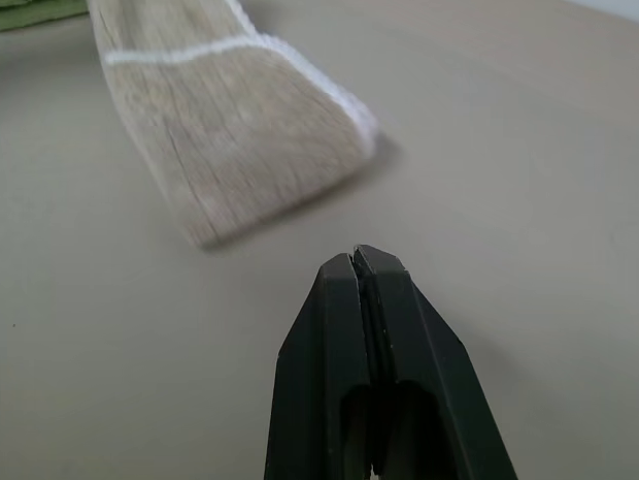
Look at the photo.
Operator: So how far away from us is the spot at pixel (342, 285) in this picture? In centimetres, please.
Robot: about 7.3cm
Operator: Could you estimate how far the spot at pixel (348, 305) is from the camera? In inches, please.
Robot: about 2.7in
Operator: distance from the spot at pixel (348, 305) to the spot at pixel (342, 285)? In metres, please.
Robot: about 0.005m
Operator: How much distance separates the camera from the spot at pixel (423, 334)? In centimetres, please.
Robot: about 6.4cm
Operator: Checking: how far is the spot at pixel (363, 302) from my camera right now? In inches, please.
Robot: about 2.9in
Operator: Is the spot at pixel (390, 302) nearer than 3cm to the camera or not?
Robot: nope
